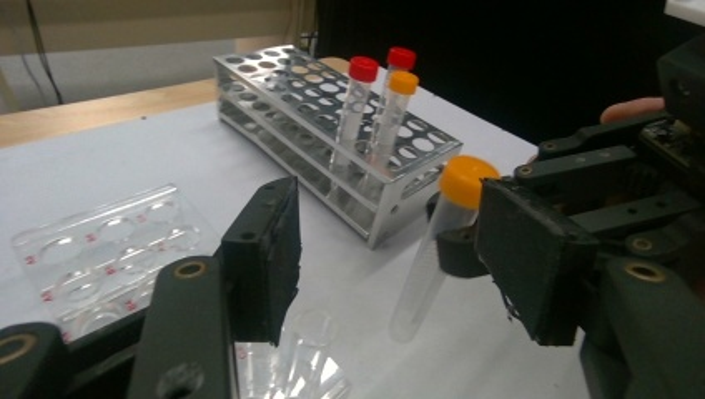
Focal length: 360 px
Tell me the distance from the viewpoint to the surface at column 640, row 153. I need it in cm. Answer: It's roughly 15.6 cm from the lens.
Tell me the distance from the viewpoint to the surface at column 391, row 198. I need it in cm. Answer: It's roughly 27.1 cm from the lens.
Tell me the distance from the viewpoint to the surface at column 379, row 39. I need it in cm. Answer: It's roughly 139.6 cm from the lens.
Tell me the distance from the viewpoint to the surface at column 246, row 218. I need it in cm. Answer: It's roughly 8.2 cm from the lens.
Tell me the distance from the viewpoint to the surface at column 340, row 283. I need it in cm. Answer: It's roughly 27.0 cm from the lens.
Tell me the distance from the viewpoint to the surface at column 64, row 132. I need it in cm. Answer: It's roughly 37.9 cm from the lens.
